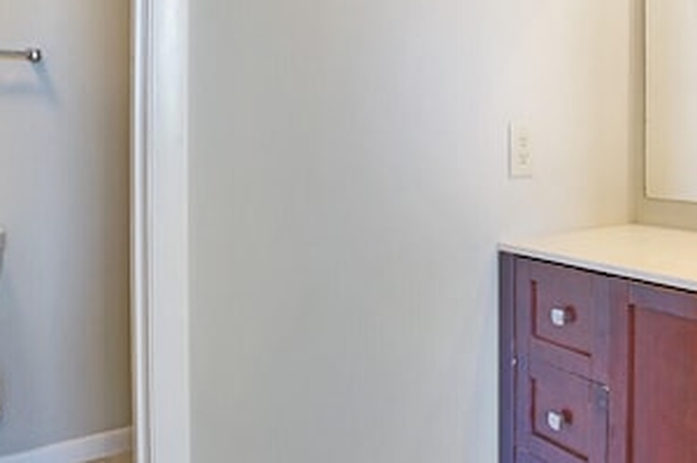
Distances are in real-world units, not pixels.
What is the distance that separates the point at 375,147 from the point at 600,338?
2.10 feet

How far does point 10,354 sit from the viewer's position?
265 centimetres

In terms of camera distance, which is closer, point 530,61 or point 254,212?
point 254,212

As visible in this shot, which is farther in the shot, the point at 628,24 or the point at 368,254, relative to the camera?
the point at 628,24

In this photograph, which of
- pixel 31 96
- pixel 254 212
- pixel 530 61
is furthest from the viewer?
pixel 31 96

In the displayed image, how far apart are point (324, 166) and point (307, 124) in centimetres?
10

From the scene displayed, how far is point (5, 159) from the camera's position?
2540mm

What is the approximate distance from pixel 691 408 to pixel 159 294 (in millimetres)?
1009

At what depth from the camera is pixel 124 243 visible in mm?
2755

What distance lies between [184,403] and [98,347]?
153cm

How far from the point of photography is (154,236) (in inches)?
51.5

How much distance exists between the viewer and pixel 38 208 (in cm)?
261

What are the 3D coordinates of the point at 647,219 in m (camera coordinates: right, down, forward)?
(0.89, -0.03, 1.89)

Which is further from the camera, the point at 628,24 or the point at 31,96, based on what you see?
the point at 31,96

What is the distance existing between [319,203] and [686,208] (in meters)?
1.07

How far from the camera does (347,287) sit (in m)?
1.50

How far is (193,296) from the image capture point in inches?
53.3

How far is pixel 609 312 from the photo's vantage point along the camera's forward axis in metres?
1.37

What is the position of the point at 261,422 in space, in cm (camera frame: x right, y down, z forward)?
(-16, 37, 145)

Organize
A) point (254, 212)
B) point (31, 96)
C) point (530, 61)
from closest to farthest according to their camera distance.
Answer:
1. point (254, 212)
2. point (530, 61)
3. point (31, 96)

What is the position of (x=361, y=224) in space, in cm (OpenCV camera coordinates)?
(4, -2, 150)

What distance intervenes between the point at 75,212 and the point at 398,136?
1.59m

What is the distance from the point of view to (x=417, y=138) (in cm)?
153
